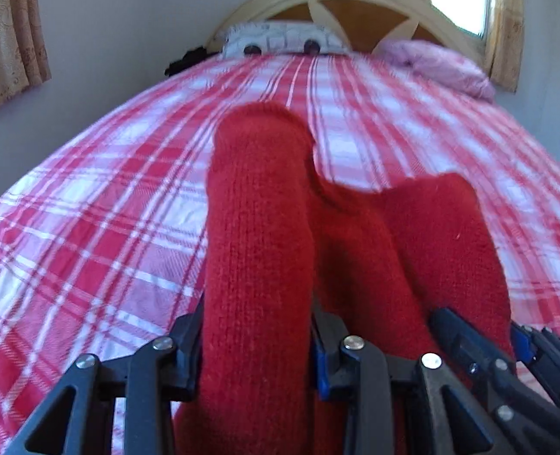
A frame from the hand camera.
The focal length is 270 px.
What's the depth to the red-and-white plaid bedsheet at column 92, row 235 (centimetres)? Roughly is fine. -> Approx. 20 centimetres
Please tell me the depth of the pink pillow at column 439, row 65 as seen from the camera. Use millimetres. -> Approx. 867 millimetres
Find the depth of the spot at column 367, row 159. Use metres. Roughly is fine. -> Approx. 0.31 metres
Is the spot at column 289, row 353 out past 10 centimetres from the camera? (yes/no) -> No
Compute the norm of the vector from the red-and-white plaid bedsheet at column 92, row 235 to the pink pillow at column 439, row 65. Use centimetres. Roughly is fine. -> Approx. 135 centimetres
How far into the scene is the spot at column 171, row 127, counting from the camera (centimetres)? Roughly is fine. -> Approx. 37 centimetres
